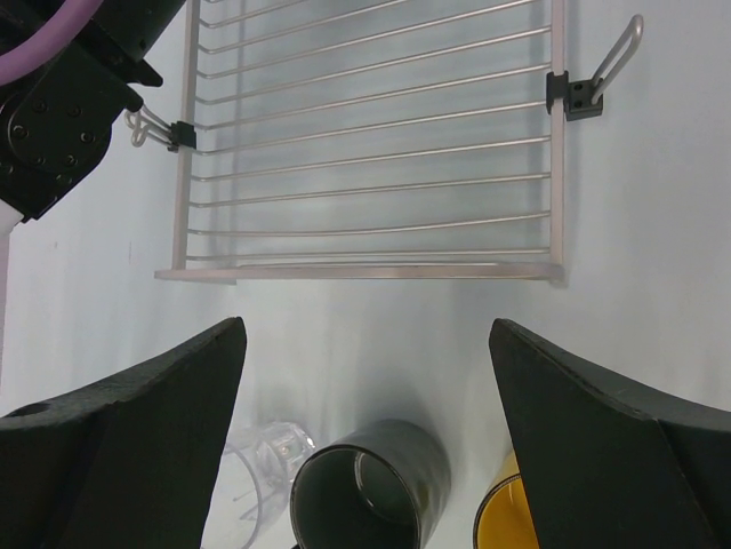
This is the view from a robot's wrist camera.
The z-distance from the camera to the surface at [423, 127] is 35.6 cm.
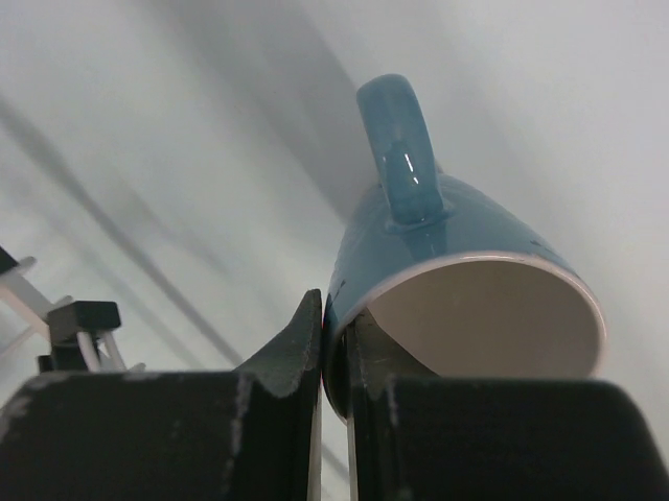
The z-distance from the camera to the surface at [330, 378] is 10.1 cm.
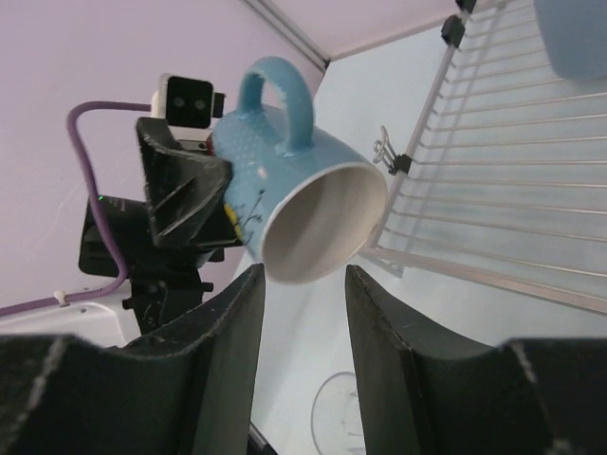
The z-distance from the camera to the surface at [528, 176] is 39.6 cm.
